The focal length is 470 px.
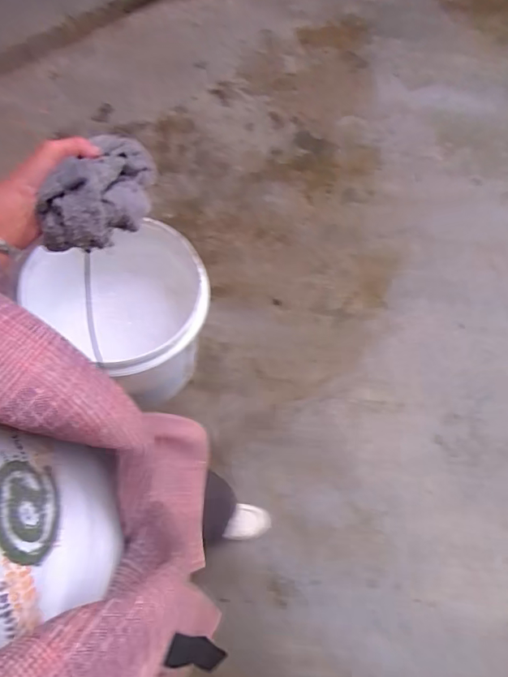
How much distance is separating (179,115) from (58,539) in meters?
2.150

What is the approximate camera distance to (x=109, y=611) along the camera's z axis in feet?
0.702

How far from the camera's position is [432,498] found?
4.411 ft

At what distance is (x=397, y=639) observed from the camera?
47.24 inches

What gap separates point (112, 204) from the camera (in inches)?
19.35

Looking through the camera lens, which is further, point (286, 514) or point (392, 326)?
point (392, 326)

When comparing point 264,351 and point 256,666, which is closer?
point 256,666

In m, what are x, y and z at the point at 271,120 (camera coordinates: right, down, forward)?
(0.078, -0.980, 2.127)

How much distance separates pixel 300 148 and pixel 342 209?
374 millimetres

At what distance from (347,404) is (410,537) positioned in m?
0.410

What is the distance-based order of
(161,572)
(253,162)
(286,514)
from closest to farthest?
(161,572) → (286,514) → (253,162)

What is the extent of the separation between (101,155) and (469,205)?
5.626 feet

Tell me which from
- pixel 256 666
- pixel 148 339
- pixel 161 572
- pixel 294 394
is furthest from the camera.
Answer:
pixel 294 394

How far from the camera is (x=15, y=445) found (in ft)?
0.877

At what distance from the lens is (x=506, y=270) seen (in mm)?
1726

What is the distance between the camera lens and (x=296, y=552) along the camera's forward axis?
1296 mm

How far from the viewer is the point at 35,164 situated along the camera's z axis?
1.578 ft

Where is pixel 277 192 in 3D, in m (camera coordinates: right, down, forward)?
(0.093, -0.585, 1.901)

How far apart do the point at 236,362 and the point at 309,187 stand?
82.3 cm

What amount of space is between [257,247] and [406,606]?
4.061 feet

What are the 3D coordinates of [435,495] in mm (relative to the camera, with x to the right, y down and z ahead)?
(517, 447, 1347)

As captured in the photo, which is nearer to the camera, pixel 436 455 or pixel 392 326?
pixel 436 455

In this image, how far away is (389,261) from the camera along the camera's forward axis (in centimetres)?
175.1
